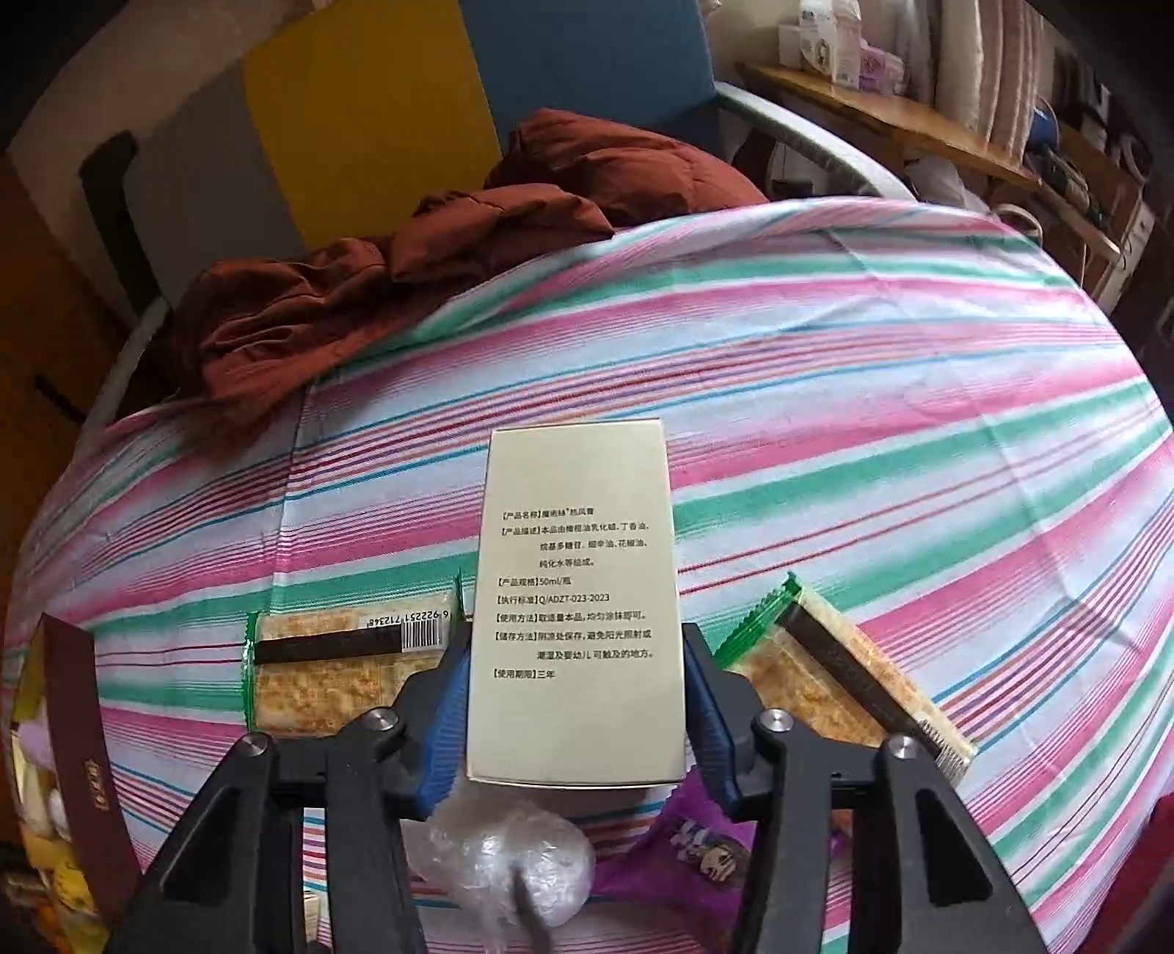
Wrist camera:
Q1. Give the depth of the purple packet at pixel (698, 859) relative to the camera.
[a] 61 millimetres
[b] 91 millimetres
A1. [b] 91 millimetres

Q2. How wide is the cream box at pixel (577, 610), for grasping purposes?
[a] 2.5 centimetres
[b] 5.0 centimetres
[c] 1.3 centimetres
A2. [b] 5.0 centimetres

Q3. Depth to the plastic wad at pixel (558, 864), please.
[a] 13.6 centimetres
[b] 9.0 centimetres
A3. [b] 9.0 centimetres

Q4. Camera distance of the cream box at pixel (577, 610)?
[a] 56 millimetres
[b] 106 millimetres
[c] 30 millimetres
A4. [b] 106 millimetres

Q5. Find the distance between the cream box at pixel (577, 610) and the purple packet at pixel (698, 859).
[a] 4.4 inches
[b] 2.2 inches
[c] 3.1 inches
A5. [c] 3.1 inches

